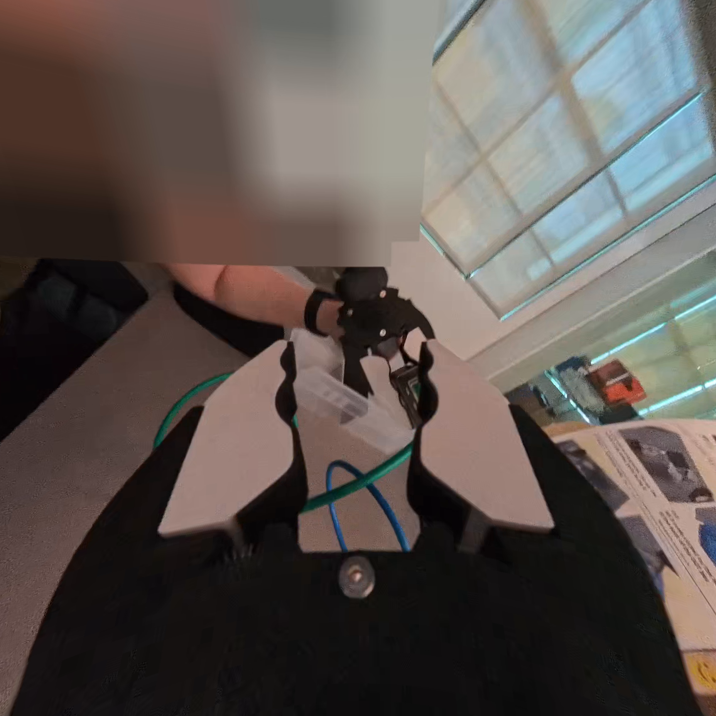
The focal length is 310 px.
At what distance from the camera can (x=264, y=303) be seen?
1.443 ft

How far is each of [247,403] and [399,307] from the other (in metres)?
0.26

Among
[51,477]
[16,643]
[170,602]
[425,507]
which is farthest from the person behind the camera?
[51,477]

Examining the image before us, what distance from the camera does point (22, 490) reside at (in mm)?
261

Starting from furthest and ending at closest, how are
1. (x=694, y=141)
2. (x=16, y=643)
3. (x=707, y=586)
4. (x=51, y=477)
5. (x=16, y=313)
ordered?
(x=694, y=141) > (x=16, y=313) > (x=707, y=586) > (x=51, y=477) > (x=16, y=643)

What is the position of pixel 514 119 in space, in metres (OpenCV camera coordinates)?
(1.218, -1.850, 2.411)

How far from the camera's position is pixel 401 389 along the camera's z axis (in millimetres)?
308

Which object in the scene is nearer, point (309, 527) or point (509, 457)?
point (509, 457)

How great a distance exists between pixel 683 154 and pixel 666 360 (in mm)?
2550

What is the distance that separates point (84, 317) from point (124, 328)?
20.1 cm

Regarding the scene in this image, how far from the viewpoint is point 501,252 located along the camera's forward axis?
3.09 meters

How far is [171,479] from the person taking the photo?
0.07 meters

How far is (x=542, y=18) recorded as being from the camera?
206.6 centimetres

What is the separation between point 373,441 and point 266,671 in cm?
58.9

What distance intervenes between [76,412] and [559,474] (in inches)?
16.24

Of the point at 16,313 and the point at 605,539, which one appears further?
the point at 16,313

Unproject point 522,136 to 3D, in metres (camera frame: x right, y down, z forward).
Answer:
(1.315, -1.765, 2.480)

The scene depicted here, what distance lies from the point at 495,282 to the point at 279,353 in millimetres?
3598

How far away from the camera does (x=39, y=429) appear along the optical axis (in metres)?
0.29

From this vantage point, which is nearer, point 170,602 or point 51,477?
point 170,602

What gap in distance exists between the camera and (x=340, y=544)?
424 mm

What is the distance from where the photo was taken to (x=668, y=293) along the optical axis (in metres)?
2.90

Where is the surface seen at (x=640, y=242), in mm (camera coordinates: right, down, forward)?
(2675, -1091, 2916)
